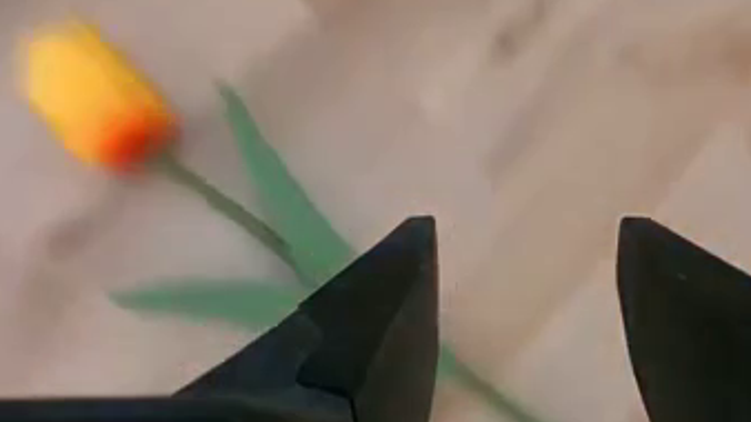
Is the green stem at (458, 369) sitting left or right of the leaf at (318, 254) in the photo?
right

Which way, up or down in the image, would the green stem at (458, 369) have to slide to end up at the leaf at (318, 254)?
up

Determine whether a 6.7 in forward translation of the gripper moves the fingertips beyond the point level with the green stem at (458, 369). Answer yes or no.
yes

